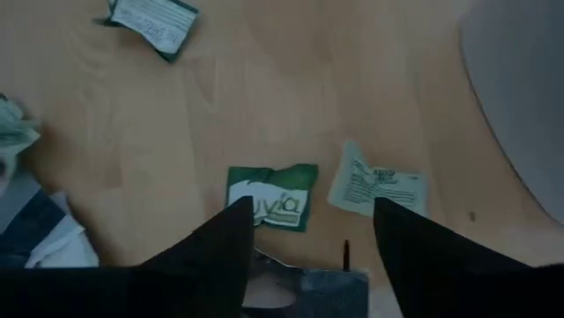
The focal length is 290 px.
Query: If someone looked at this image through the back of the sheet, on which side of the white printed wrapper near 378,185 would they see the green wrapper near 270,208, right or left?
Options: left | right
Result: right
Query: From the camera's view, to which side is the gripper displaced from the white printed wrapper near 378,185, right or left?
Options: left | right
Result: left
